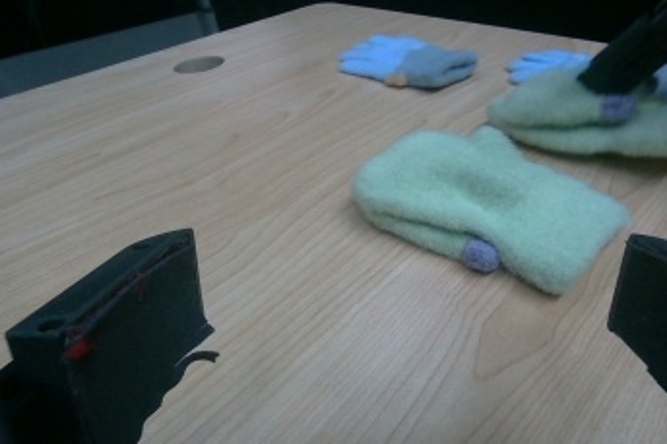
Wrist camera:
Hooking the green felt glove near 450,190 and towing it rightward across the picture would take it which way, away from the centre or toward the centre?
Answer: away from the centre
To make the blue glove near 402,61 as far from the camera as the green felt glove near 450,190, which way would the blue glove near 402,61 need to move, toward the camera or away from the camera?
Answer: toward the camera
